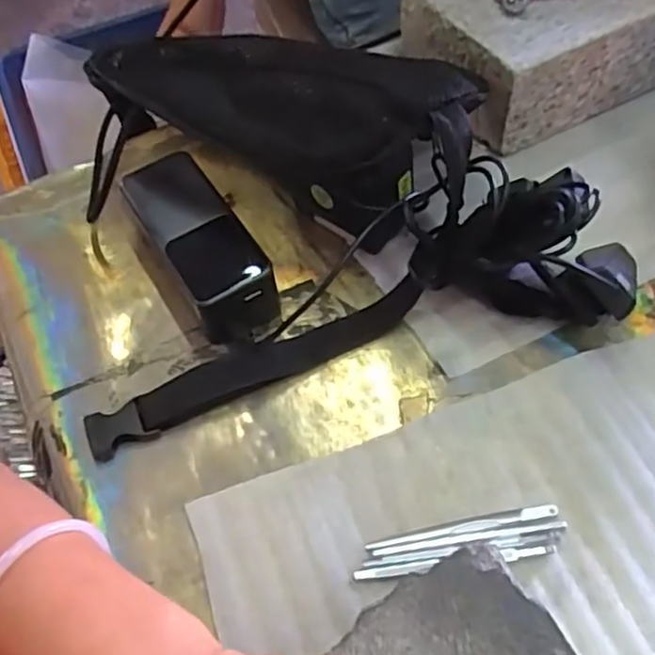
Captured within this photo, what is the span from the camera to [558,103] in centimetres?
50.3

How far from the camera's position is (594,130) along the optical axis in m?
0.530

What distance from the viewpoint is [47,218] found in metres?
0.518

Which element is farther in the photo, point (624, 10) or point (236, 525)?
point (624, 10)

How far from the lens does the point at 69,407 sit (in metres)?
0.425

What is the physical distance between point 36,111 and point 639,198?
0.800 metres

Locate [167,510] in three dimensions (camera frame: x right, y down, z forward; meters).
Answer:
(-0.090, 0.103, 0.387)

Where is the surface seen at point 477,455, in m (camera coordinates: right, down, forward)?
(0.086, 0.074, 0.393)

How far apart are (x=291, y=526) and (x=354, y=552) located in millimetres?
37

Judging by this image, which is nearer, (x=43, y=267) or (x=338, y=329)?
(x=338, y=329)

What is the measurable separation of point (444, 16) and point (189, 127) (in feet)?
0.683

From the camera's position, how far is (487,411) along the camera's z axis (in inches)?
16.00

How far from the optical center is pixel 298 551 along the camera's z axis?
14.34 inches

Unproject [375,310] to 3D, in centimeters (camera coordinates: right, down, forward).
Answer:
(3.1, -1.1, 44.8)

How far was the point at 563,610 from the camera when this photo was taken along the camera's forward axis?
0.342 meters

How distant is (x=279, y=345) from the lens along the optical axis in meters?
0.434

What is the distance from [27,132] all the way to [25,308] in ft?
1.980

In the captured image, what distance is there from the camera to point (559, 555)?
35.6cm

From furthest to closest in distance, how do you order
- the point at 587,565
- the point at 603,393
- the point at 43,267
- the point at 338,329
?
the point at 43,267, the point at 338,329, the point at 603,393, the point at 587,565

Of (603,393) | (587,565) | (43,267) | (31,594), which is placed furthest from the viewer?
(43,267)

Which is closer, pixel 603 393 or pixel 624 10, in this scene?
pixel 603 393

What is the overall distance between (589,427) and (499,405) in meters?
0.051

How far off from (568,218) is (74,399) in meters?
0.312
